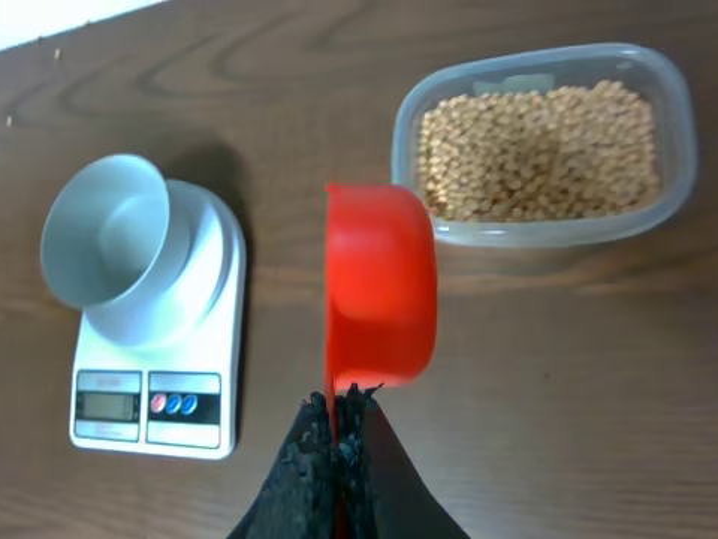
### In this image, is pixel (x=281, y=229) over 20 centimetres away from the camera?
yes

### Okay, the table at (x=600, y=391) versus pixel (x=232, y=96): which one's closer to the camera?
the table at (x=600, y=391)

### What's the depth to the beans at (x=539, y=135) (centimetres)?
about 30.7 centimetres

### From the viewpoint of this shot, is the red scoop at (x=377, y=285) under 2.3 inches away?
no

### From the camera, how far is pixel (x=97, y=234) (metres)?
about 0.397 metres

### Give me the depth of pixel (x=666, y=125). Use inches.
about 11.0 inches

